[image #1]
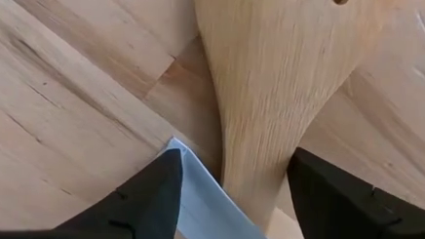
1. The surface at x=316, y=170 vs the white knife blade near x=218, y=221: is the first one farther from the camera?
no
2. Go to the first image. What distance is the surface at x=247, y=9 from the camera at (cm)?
Depth: 8.5 cm.
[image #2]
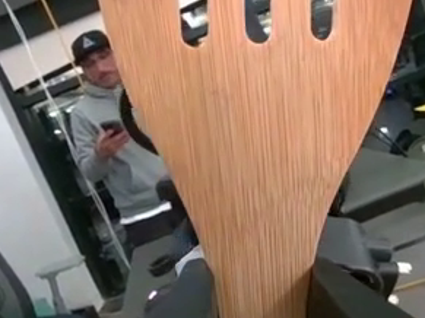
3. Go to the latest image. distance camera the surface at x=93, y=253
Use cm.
It's about 368.2 cm away.
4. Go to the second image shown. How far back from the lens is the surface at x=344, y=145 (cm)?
It's roughly 9.4 cm from the lens.
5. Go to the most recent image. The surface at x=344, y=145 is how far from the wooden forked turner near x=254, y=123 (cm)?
They're about 1.8 cm apart.
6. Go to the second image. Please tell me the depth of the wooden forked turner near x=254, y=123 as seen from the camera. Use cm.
About 9.4 cm from the camera.
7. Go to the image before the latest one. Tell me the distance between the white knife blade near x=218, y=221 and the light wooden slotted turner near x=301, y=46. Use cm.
It comes to 6.6 cm.
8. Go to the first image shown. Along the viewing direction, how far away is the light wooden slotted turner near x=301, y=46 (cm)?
I'd say 8.9 cm.
